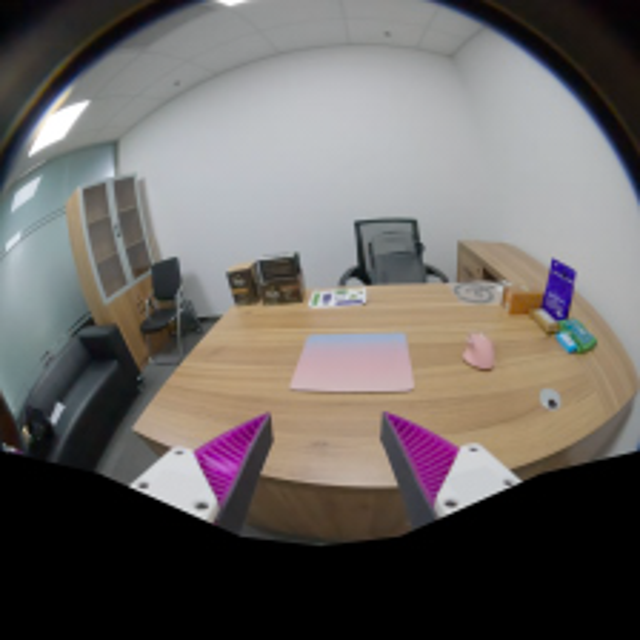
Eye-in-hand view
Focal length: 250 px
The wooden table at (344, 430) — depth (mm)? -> 405
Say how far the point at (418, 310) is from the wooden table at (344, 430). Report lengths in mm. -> 472
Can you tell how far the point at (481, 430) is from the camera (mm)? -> 336
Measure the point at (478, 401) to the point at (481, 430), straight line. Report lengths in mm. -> 71
